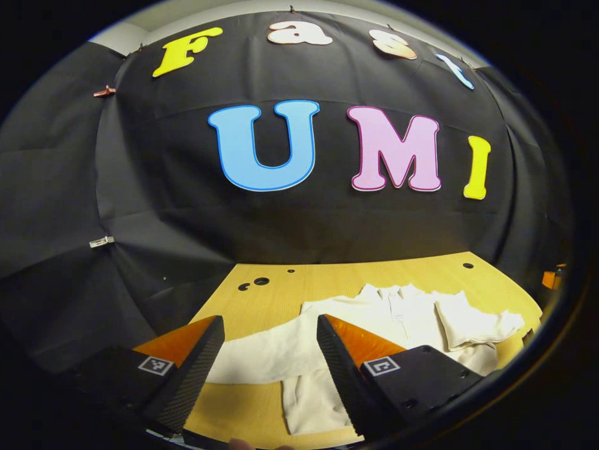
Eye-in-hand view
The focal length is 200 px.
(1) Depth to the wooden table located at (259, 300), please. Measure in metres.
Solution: roughly 0.517 m
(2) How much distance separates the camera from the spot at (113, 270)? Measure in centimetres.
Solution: roughly 43.2 cm
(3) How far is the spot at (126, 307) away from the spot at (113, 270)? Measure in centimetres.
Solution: roughly 15.8 cm
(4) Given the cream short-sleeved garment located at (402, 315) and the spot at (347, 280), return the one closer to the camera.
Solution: the cream short-sleeved garment located at (402, 315)
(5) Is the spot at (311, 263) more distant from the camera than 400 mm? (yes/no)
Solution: yes
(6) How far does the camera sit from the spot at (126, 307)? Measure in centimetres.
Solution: roughly 43.9 cm
